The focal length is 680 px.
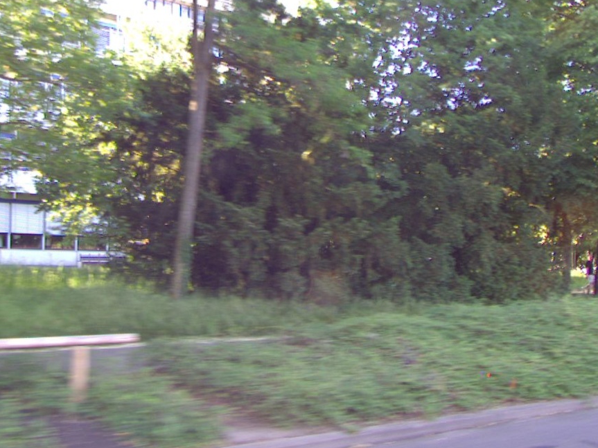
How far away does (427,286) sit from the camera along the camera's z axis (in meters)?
17.3

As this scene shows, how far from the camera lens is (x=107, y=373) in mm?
6393

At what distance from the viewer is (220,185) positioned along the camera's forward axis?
56.6 feet

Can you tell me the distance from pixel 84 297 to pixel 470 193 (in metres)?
9.85

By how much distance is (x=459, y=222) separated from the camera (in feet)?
60.3

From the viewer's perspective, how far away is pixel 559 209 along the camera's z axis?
65.9 ft

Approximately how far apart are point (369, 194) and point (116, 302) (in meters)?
6.39

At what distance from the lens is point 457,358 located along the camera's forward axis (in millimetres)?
7870

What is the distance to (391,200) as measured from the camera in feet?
58.7

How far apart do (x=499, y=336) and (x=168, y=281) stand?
21.3 feet

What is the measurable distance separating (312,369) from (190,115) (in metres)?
7.40

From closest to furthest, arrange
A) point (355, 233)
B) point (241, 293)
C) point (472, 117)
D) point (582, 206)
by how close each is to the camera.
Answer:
point (241, 293), point (355, 233), point (472, 117), point (582, 206)

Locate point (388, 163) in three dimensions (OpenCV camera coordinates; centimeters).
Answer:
(201, -135, 1661)

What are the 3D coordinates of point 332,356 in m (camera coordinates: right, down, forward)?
(0.35, 1.42, 7.73)

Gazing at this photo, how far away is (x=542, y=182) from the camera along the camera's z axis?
19829mm

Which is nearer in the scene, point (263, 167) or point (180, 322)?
point (180, 322)

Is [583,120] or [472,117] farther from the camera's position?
[583,120]

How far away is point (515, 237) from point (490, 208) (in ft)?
3.71

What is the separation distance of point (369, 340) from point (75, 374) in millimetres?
3644

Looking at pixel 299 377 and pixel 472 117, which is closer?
pixel 299 377

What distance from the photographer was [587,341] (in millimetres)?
9192

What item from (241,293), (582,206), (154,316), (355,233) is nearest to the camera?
(154,316)

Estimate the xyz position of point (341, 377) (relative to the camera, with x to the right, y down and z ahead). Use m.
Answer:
(0.41, 1.51, 7.05)
